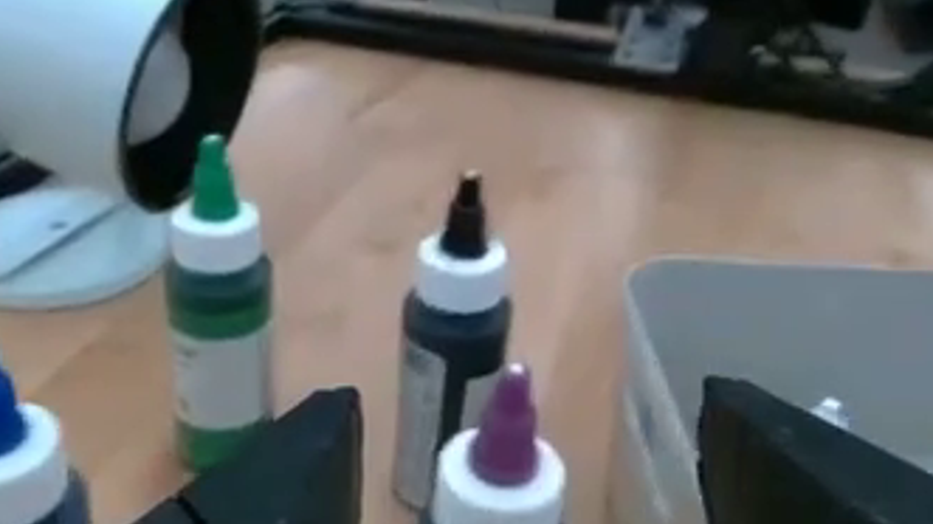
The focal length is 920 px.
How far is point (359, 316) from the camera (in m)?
0.416
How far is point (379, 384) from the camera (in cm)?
37.2
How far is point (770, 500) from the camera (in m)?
0.086
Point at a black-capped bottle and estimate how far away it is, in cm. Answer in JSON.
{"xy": [455, 328], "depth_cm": 27.6}
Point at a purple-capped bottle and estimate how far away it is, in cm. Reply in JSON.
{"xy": [497, 511], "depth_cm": 18.2}
